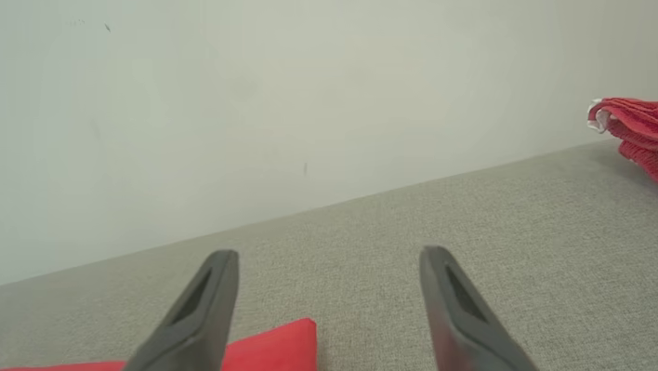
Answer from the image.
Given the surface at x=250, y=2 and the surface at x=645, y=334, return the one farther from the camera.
the surface at x=250, y=2
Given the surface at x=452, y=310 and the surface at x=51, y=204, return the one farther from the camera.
the surface at x=51, y=204
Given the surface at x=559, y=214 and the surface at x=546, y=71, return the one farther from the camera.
the surface at x=546, y=71
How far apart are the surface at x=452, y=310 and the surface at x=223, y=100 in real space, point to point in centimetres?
59.4 centimetres
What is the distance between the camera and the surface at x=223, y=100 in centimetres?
64.0 centimetres
